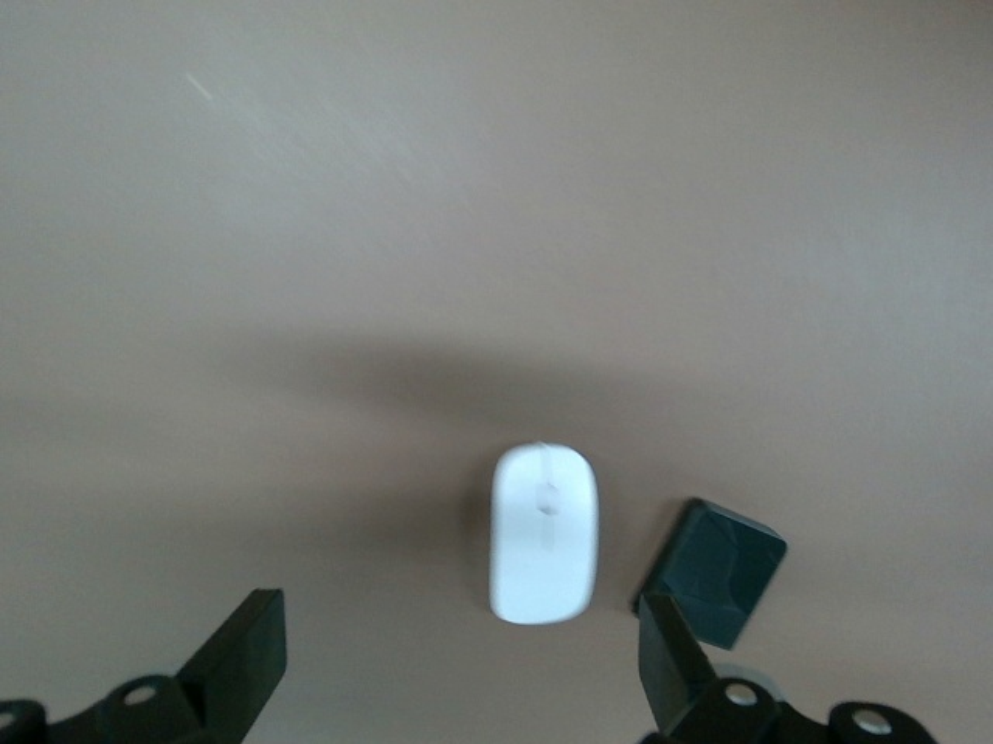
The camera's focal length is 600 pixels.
if the hand moves 250 millimetres straight ahead, does it still fall short of the mouse
Yes or no? no
How far is the phone in front of your fingers, counting only the direction they point? 209 millimetres in the pointing direction.
gripper has to go left to reach the phone? Yes or no? no
